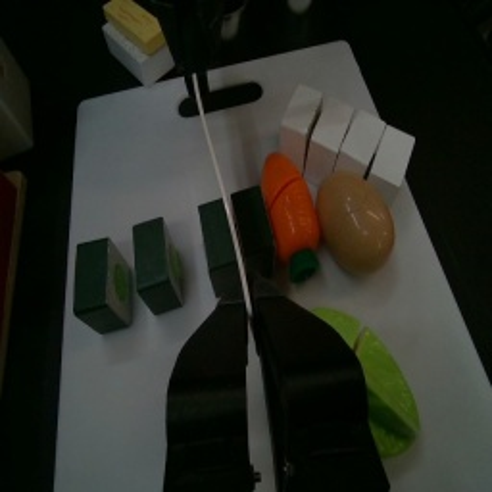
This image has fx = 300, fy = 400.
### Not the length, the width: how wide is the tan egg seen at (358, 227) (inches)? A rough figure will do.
2 in

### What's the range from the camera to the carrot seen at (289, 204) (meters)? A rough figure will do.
0.23 m

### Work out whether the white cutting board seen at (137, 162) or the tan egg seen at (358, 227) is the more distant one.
the white cutting board

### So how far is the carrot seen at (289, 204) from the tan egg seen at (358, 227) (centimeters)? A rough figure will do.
5 cm

